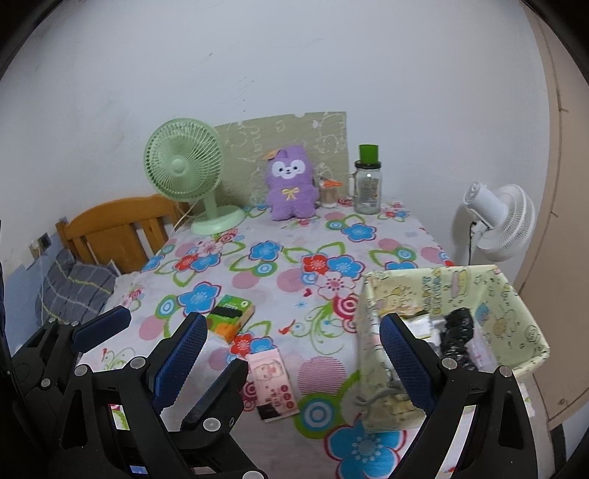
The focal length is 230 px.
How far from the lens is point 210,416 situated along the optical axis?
0.198ft

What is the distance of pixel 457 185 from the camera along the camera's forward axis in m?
0.670

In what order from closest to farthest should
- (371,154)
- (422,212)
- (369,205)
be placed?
(371,154)
(369,205)
(422,212)

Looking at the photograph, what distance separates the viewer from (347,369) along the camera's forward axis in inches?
9.27

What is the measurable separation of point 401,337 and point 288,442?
0.621 ft

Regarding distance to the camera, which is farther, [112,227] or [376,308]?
[112,227]

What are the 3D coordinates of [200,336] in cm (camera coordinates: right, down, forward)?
(-4.7, 4.8, 10.0)

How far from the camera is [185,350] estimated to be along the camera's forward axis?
3.22 inches

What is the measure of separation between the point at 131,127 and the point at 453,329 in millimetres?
1014

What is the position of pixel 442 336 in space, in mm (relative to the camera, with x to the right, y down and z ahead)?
(177, 111, 209)

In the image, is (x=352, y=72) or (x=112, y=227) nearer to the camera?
(x=352, y=72)

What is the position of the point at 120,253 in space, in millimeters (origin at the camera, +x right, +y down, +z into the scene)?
(-806, 51, 827)

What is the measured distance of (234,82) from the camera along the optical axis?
556mm

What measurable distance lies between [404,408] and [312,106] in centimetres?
70.5

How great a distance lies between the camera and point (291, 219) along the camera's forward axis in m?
0.621

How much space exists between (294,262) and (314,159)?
38.0 centimetres

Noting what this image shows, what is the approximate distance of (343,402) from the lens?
7.84 inches

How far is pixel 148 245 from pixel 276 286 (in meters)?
0.746

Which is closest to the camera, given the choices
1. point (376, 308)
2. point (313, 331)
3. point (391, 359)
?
point (391, 359)

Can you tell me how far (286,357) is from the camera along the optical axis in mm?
263

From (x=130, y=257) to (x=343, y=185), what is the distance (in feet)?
3.115

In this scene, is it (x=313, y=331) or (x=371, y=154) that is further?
(x=371, y=154)

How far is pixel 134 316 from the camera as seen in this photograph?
1.107 feet
